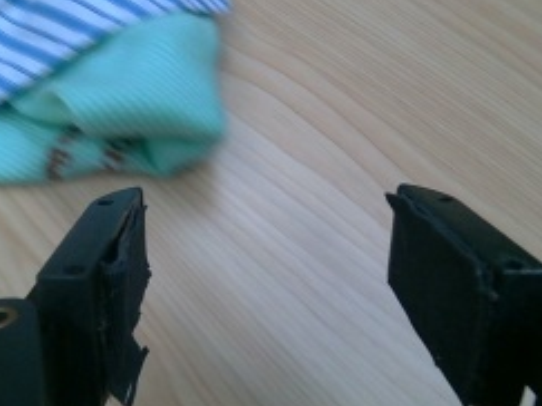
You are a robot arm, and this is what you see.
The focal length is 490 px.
Please estimate how far point 117,14 lies from point 65,126. Give it in mm.
48
Point 65,126 and point 36,346: which is further from the camera?
point 65,126
What's the camera's distance to point 415,288? Give it in mm.
94
Point 97,148 is how far from the camera? Give it in mm.
173
Point 34,47 is how far from the camera? Give it in mm.
178
